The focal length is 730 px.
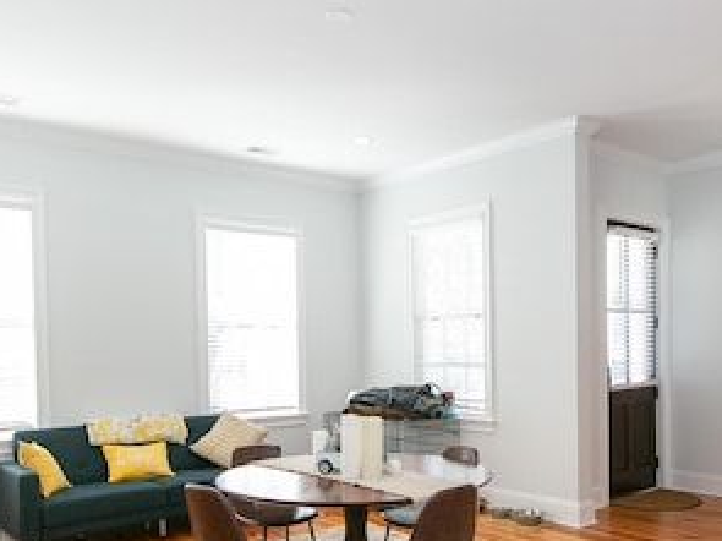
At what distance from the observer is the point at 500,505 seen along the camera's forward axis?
5.34 metres

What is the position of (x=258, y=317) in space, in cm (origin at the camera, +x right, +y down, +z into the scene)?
(-86, 42, 636)

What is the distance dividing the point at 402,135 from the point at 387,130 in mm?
170

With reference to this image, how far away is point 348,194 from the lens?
700 centimetres

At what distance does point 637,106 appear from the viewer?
4825mm

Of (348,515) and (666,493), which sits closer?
(348,515)

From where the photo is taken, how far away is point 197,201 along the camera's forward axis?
238 inches

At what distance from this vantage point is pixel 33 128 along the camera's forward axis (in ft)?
17.5

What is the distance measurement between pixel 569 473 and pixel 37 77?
414 centimetres

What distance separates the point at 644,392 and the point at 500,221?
2.03m

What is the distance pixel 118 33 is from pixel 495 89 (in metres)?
2.11

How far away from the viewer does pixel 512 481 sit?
17.5 feet

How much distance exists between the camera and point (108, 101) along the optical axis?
4.84 metres

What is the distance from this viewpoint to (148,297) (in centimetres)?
573

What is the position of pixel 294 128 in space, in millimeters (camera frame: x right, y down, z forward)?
(-441, -969, 5355)

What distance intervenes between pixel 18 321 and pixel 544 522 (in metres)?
3.92

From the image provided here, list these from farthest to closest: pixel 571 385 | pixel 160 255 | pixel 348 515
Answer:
pixel 160 255 > pixel 571 385 > pixel 348 515

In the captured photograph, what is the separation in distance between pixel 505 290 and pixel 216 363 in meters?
2.44

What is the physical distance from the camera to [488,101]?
4.75 m

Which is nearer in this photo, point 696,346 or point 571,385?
point 571,385

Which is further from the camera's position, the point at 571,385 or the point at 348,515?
the point at 571,385

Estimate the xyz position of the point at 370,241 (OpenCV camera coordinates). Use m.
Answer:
(0.11, -0.25, 6.90)

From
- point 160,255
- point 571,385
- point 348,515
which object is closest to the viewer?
point 348,515
